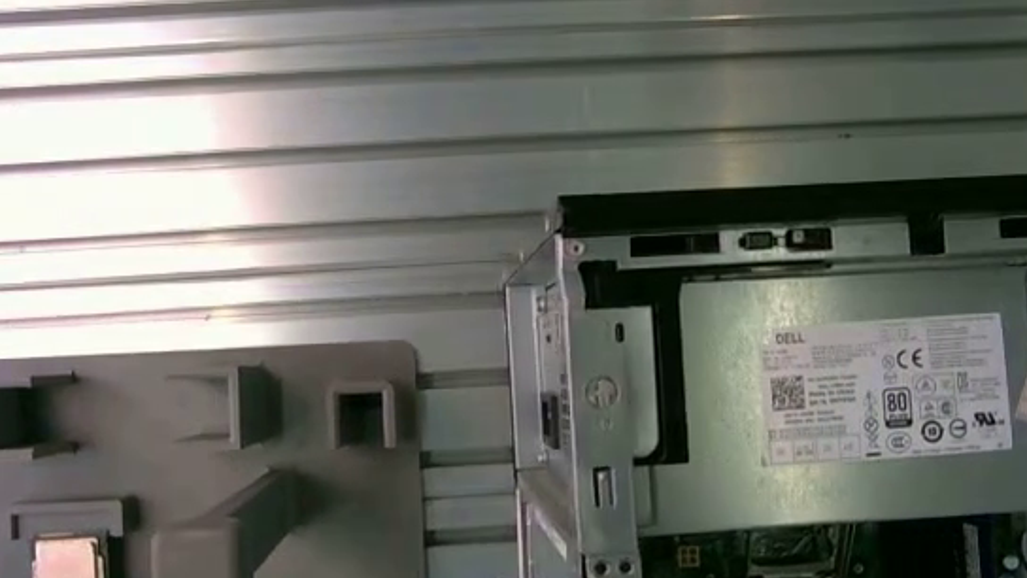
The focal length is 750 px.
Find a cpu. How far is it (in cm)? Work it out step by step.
Location: (70, 571)
Endpoints: (31, 572), (102, 572)
Apparent size = 102 - 31 = 71 px
Real size ≈ 3.4 cm
Depth = focal length · real size / apparent size = 750 · 3.4 / 71 = 35.9 cm
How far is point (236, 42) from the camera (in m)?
0.39
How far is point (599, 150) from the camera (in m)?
0.39
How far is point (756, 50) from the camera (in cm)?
39.6
